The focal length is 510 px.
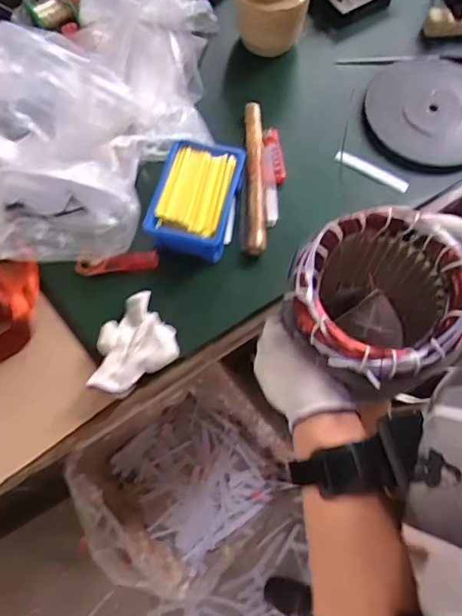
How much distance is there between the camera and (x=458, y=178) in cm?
75.0

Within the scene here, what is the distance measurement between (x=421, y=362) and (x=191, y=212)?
14.60 inches

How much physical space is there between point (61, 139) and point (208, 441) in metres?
0.815

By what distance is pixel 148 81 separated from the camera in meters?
0.744

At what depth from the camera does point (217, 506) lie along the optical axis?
3.810 ft

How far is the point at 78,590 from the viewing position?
126.9cm

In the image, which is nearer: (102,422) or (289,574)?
(102,422)

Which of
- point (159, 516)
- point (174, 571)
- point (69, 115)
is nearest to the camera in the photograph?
point (69, 115)

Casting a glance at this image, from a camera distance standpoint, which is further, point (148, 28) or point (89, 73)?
point (148, 28)

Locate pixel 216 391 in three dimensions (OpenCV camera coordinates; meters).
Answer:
(-0.036, 0.202, 1.231)

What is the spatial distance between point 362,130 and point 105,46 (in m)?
0.423

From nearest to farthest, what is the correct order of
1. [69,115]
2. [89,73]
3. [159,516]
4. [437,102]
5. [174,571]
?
1. [89,73]
2. [69,115]
3. [437,102]
4. [174,571]
5. [159,516]

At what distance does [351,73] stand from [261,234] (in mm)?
387

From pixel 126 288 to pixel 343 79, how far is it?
50.7 centimetres

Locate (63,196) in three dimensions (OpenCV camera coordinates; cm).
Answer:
(-22.9, -15.2, 71.4)

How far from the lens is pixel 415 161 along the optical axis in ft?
2.511

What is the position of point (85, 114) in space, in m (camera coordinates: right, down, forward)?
(-0.187, -0.249, 0.677)

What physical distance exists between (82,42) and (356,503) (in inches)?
30.43

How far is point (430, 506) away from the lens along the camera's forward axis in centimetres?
28.6

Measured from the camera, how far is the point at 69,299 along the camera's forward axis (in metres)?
0.720

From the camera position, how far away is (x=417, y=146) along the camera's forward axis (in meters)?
0.777

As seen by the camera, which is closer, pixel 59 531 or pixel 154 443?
pixel 154 443

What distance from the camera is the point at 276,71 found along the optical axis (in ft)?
2.881
